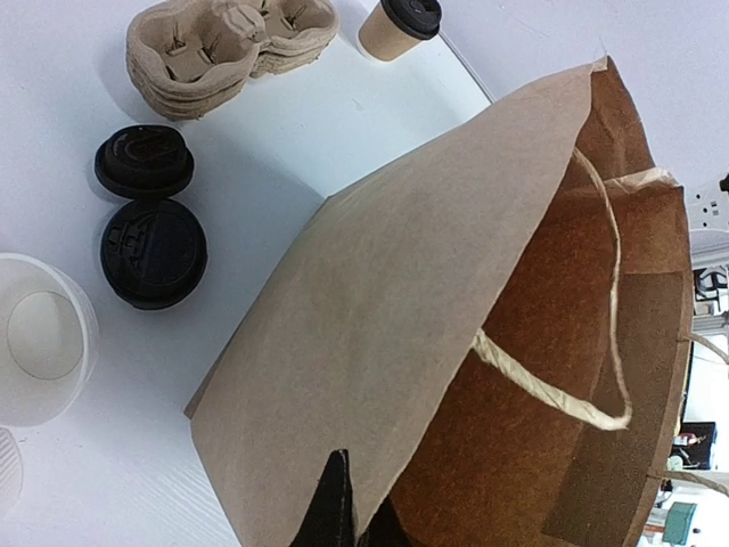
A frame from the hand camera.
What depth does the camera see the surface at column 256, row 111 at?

38.3 centimetres

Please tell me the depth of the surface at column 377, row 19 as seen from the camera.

41.9 centimetres

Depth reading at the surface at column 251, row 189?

36.8 centimetres

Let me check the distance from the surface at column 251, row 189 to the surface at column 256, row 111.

9.2 centimetres

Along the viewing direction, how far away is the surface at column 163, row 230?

28.2 centimetres

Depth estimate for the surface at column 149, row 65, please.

24.8 centimetres

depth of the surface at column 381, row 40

44.0 centimetres

